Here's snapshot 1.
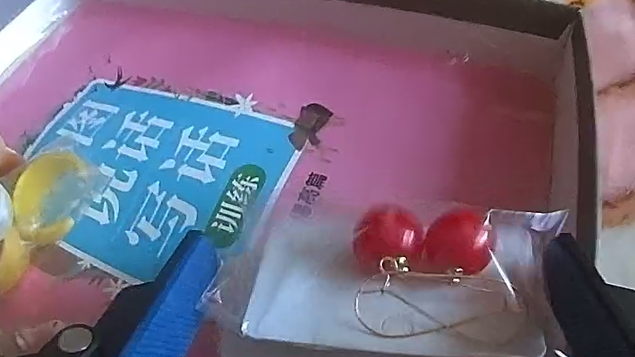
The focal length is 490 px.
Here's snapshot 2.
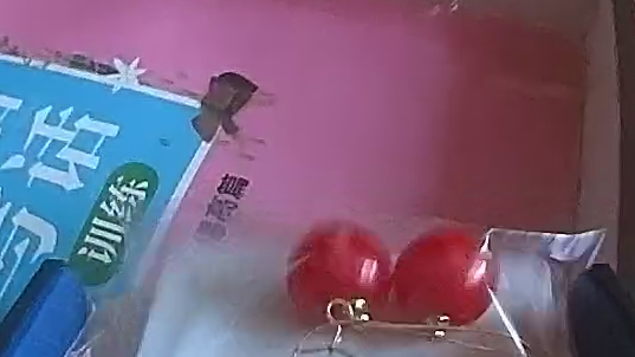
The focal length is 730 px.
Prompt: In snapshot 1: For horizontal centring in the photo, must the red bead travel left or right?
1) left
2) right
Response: 1) left

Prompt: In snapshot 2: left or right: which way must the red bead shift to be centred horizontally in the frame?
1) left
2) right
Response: 1) left

